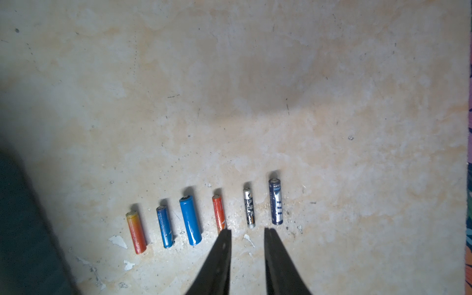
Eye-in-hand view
Input: Please say whether the blue battery at (187,206) lies to the right of the robot's hand.
[A] Yes
[B] No
Output: B
Input: Ignoring left-right and up-down, how far ahead of the fingers along the gripper's pointing direction is the blue battery at (187,206)?
[A] 0.066 m
[B] 0.007 m
[C] 0.031 m
[D] 0.014 m
Output: A
Input: How far is it from the fingertips to the orange battery at (138,239)?
[A] 0.142 m
[B] 0.243 m
Output: A
